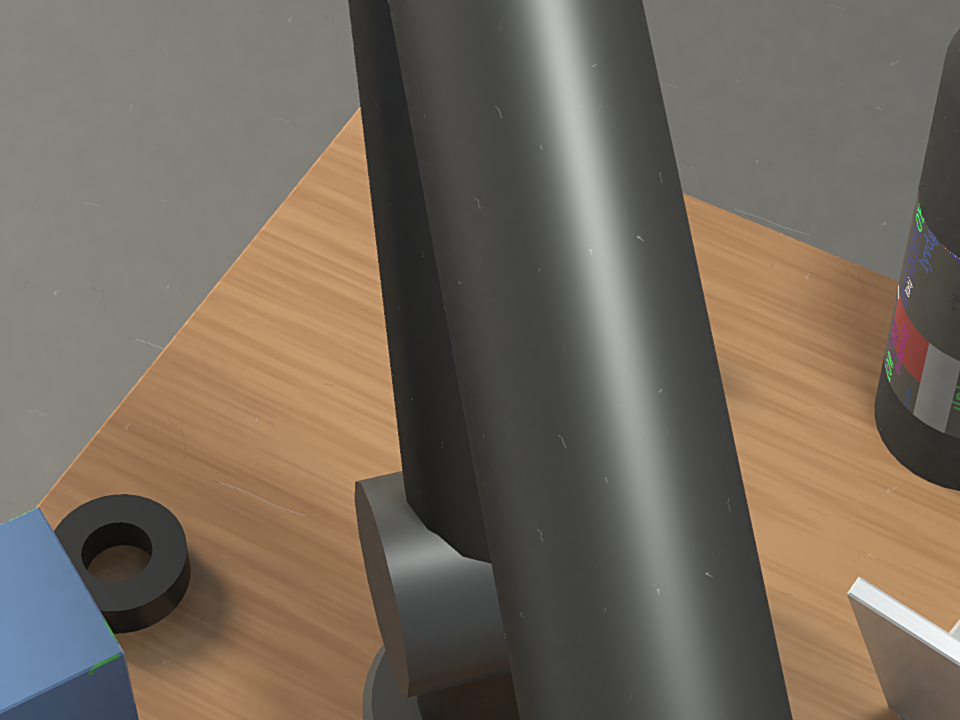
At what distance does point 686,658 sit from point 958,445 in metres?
0.589

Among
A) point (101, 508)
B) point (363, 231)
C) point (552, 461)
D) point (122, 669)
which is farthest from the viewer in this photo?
point (363, 231)

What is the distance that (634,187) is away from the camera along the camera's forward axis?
63.0 cm

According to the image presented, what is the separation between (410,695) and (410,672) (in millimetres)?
22

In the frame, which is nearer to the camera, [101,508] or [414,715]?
[414,715]

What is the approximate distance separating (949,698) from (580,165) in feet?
1.422

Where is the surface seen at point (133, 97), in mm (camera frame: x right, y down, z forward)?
(-327, -248, 2401)

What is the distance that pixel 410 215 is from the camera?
2.826 ft

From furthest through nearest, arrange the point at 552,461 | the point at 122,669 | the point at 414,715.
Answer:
the point at 414,715 > the point at 122,669 > the point at 552,461

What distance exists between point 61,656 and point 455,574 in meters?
0.154

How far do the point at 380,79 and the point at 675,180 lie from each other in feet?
0.689

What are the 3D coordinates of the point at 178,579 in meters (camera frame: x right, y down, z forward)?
(-0.135, 0.098, 1.137)

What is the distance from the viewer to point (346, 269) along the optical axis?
126.9 centimetres

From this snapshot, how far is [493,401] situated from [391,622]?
366 millimetres

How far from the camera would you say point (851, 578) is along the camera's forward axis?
3.795 feet

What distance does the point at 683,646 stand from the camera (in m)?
0.598

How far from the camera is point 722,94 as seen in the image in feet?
7.885

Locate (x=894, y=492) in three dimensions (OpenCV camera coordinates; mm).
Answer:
(193, 62, 1186)

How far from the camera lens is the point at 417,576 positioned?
3.108ft

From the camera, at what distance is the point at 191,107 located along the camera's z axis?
2.393 m

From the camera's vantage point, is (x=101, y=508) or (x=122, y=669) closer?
(x=122, y=669)

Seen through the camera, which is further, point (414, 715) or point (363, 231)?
point (363, 231)

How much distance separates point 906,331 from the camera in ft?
3.729
